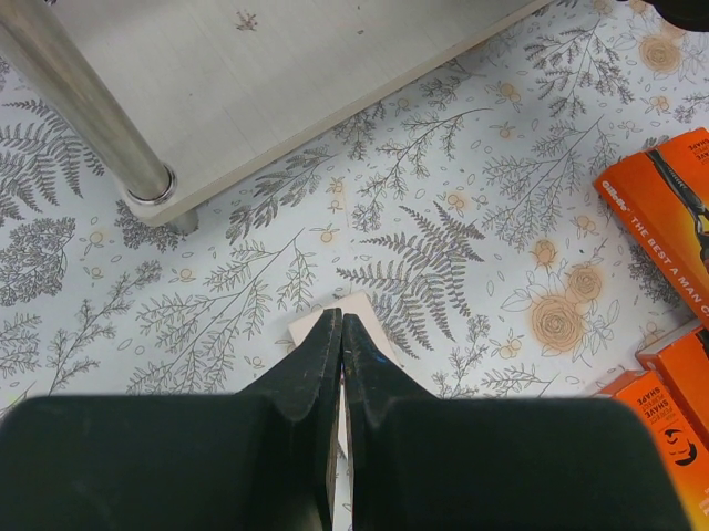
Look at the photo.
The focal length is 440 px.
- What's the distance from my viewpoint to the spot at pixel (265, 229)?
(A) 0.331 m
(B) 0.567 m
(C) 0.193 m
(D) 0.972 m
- A
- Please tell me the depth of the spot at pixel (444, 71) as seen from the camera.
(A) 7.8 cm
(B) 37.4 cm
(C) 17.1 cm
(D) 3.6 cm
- B
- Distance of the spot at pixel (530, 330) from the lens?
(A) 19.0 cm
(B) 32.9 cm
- B
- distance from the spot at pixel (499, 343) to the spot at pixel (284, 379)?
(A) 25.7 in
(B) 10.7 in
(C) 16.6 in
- B
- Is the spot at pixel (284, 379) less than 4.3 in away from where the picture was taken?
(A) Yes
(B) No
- A
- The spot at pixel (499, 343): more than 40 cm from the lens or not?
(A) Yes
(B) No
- B
